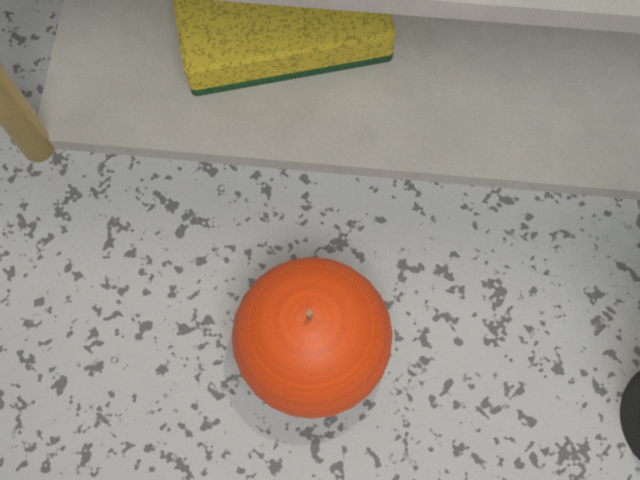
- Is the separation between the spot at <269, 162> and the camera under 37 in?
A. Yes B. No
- A. Yes
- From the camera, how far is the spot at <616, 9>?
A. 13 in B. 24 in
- A. 13 in
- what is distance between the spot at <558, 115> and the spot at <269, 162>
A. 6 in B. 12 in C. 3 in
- A. 6 in
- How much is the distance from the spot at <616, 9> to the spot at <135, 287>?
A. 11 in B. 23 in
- A. 11 in
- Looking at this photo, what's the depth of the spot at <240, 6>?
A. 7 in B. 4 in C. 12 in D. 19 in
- D. 19 in
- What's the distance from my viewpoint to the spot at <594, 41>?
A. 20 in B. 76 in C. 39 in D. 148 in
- A. 20 in
